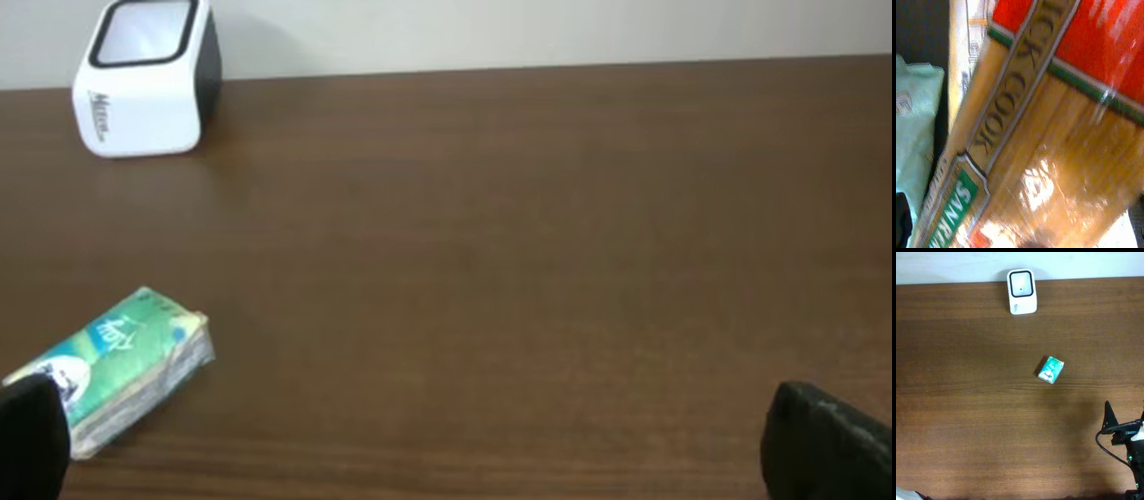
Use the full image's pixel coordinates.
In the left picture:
Operator: how much to nudge the hand left or right for the green pack near <121, 367>
Give it in mm.
Robot: Left: 126mm
Operator: Determine the axial distance between the fingertips and the green pack near <121, 367>. Give it in mm.
Robot: 167mm
